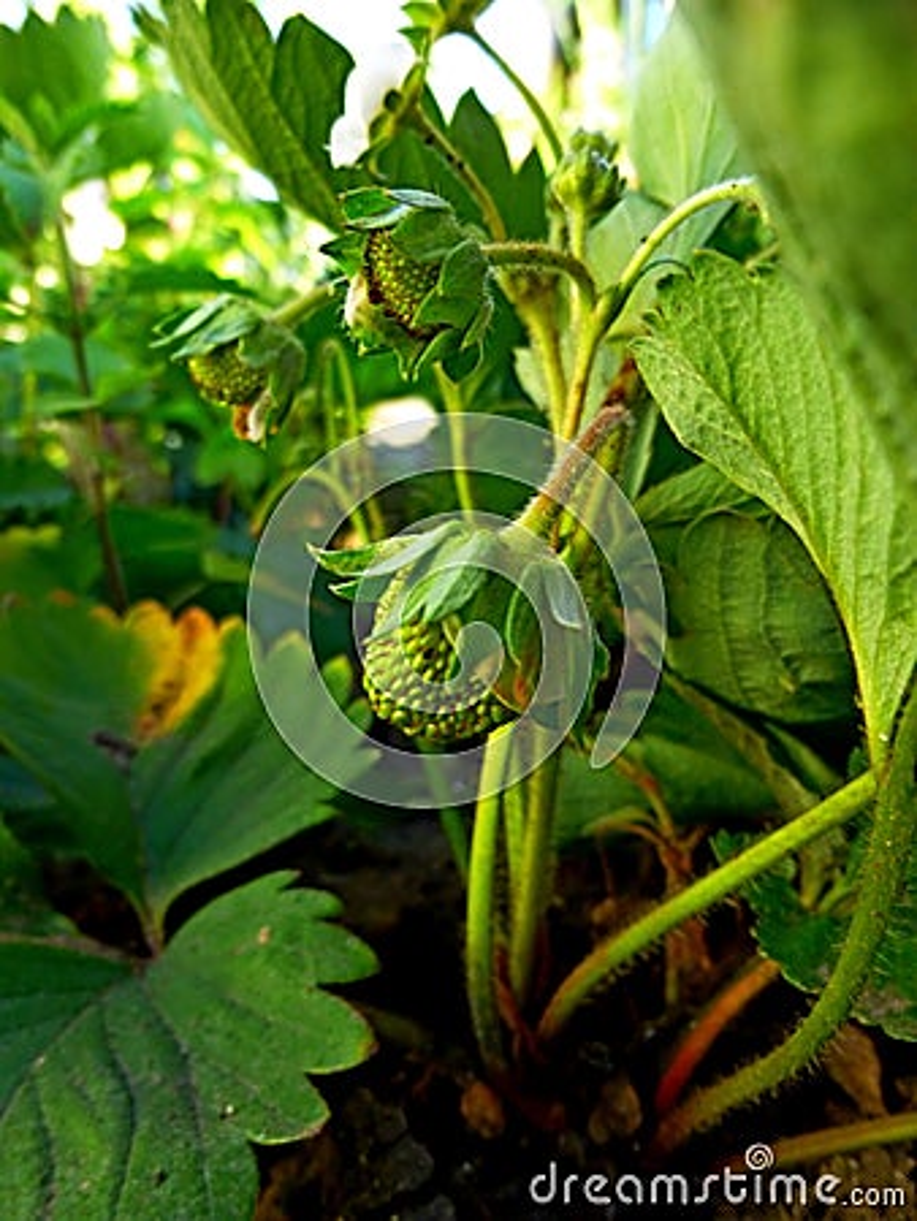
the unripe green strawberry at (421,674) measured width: 1.5 centimetres
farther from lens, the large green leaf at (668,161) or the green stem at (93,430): the green stem
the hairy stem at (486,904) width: 0.3 centimetres
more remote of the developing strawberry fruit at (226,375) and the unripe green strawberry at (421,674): the developing strawberry fruit
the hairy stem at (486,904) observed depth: 21.2 centimetres
